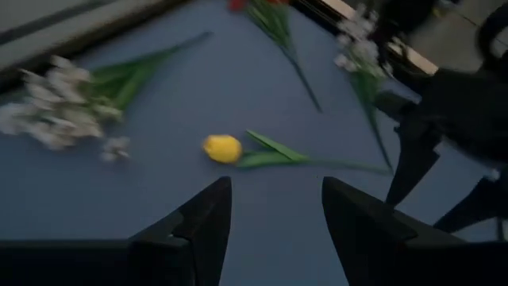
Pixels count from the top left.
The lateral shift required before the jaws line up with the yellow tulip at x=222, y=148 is 5.3 cm to the left.
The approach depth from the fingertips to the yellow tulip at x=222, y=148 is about 20.8 cm.
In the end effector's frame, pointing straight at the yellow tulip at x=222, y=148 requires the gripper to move down.
